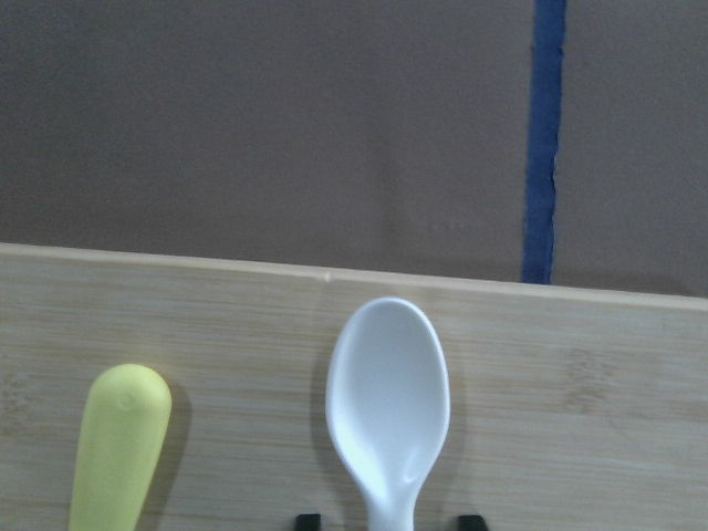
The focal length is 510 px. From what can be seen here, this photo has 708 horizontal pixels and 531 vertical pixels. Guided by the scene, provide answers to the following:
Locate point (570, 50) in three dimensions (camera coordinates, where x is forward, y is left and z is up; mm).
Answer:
(155, -65, 66)

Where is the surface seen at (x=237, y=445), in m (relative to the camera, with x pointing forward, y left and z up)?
(0.147, 0.033, -0.050)

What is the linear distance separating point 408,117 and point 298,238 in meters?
0.050

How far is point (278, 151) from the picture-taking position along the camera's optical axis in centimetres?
15.6

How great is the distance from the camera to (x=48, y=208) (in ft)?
0.514

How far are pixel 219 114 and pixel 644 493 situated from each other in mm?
168

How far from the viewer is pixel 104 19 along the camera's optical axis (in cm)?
15.3

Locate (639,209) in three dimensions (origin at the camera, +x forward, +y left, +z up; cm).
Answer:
(15.8, -8.8, 1.8)

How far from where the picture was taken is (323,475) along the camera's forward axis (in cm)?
14.8

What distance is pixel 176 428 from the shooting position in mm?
146

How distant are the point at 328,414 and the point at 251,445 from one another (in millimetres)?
25

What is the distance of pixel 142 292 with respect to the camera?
143 millimetres

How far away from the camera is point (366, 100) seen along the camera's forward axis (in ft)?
0.509

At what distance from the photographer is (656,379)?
0.147 metres

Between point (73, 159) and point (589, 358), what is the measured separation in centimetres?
16.3

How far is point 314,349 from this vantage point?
5.73 inches

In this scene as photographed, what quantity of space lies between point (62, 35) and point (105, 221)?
0.187 ft
